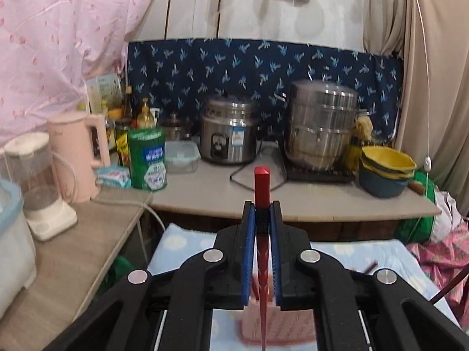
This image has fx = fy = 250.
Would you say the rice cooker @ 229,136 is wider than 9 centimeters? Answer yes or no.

yes

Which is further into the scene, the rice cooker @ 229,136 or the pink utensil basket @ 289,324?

the rice cooker

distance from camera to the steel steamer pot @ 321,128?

33.8 inches

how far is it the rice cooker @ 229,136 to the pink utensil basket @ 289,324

28.6 inches

